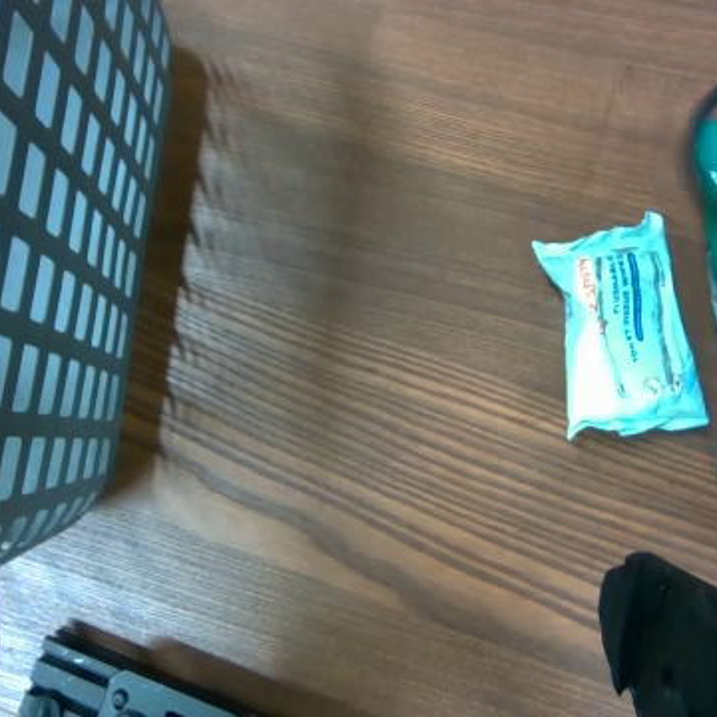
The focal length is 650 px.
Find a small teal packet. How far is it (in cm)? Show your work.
Location: (632, 365)
Endpoints: (594, 236), (638, 430)
Span in pixels = sqrt((638 - 594)**2 + (430 - 236)**2) = 199 px
Physical span ~ 11.2 cm
Distance = focal length * physical span / span in pixels = 650 * 11.2 / 199 = 36.6 cm
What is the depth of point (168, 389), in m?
0.421
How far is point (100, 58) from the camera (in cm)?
28.7
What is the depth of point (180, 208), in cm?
43.9
